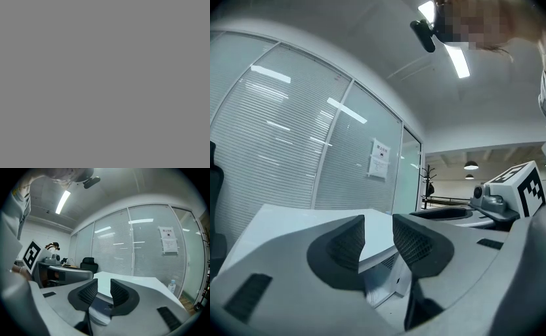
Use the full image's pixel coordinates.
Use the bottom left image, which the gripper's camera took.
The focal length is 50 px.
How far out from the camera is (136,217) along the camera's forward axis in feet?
2.529

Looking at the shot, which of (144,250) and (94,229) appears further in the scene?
(94,229)

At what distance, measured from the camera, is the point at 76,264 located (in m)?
1.852

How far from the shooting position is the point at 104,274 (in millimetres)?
387

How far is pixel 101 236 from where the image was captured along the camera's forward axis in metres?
1.212

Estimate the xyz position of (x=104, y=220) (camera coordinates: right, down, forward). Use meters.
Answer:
(-0.019, -0.927, 1.223)

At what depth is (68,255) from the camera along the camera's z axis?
8.251 ft

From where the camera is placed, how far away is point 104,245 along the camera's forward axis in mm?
1142

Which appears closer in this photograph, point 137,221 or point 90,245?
point 137,221

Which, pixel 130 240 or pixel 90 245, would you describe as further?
pixel 90 245

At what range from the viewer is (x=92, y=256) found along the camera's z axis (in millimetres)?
1332

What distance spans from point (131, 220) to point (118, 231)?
0.345m

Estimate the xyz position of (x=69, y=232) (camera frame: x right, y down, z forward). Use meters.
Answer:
(-2.217, -1.348, 2.565)

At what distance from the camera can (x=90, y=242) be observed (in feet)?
4.733

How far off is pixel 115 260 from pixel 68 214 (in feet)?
10.657

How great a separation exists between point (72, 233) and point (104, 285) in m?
3.141

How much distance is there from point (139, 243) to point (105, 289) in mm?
875
